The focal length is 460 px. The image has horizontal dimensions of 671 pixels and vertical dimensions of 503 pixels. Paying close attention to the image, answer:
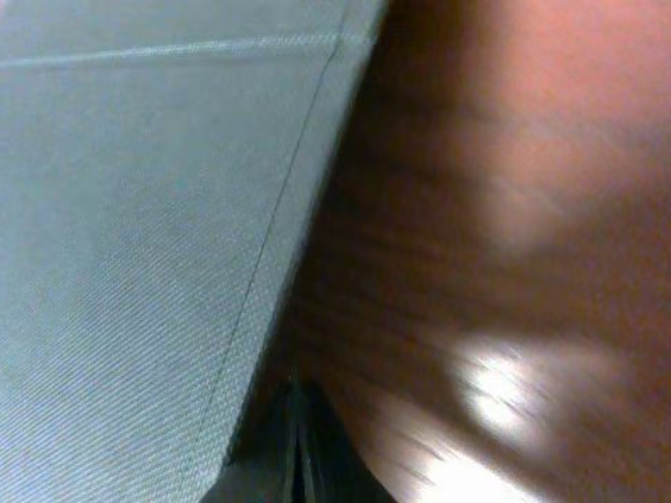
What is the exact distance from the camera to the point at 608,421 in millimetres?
79

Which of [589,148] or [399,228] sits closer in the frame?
[589,148]

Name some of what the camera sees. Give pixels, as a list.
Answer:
- lid (104,266)

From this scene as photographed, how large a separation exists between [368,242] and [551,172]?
3.9 centimetres

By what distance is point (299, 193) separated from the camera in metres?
0.101

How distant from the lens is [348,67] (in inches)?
3.82

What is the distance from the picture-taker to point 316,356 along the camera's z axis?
0.114 meters

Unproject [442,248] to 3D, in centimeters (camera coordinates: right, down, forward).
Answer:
(2.1, -0.1, 9.3)

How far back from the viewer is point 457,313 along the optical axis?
0.093 meters

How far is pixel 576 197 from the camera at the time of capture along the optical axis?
0.261ft

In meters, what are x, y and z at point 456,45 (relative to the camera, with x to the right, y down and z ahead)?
(0.023, -0.040, 0.089)

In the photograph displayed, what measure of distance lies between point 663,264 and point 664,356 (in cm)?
1.4

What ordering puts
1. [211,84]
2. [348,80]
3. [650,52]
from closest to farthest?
1. [650,52]
2. [348,80]
3. [211,84]

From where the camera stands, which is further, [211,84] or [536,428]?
[211,84]

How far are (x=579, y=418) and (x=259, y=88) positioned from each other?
3.77 inches

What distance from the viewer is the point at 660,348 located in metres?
0.075

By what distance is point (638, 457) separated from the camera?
0.253 feet
